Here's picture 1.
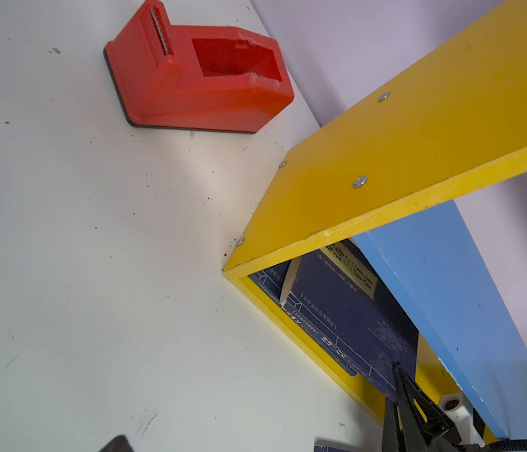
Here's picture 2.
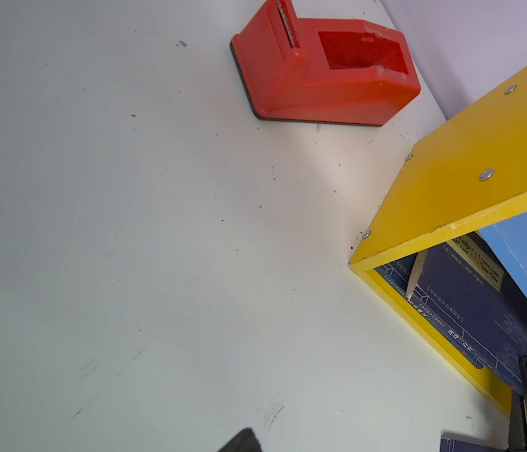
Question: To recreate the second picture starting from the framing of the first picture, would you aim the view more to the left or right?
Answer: Left

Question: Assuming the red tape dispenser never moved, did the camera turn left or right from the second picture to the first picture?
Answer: Right

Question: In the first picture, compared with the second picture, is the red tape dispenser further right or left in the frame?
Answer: Left

